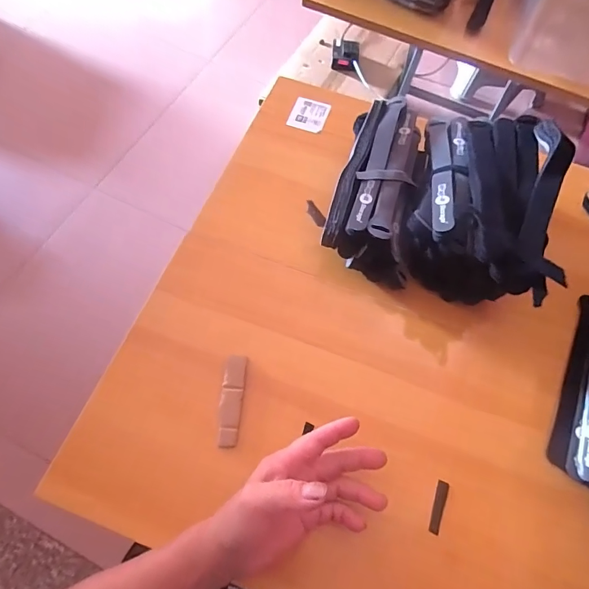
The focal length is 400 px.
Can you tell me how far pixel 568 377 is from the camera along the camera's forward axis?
0.420m

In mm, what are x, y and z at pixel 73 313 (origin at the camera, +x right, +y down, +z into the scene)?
(-620, 54, 1121)

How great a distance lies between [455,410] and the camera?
20.51 inches

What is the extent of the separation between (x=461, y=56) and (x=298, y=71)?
1.571 feet

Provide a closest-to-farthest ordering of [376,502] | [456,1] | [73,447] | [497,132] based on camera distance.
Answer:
[376,502], [73,447], [497,132], [456,1]

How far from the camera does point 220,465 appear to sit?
54.1 centimetres

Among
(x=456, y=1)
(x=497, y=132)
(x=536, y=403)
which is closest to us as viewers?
(x=497, y=132)

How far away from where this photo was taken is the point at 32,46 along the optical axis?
1.257 meters

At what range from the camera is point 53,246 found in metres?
0.991

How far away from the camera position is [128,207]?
1109 mm

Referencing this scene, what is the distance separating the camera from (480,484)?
19.40 inches

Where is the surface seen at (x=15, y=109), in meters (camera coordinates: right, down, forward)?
(-0.853, -0.565, 1.224)

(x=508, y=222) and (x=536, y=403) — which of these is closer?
(x=508, y=222)

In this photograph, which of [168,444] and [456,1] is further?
[456,1]

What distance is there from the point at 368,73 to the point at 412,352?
0.892 m

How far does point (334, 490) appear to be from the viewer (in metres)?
0.347

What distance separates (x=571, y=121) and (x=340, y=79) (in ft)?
2.620

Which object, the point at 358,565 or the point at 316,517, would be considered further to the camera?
the point at 358,565

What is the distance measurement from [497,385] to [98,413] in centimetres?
46.4

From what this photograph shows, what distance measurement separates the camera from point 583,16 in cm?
83.3

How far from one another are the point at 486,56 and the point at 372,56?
0.495 m

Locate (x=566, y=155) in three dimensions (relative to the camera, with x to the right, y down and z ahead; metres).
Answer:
(0.253, -0.129, 0.372)

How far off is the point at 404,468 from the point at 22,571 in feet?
2.378
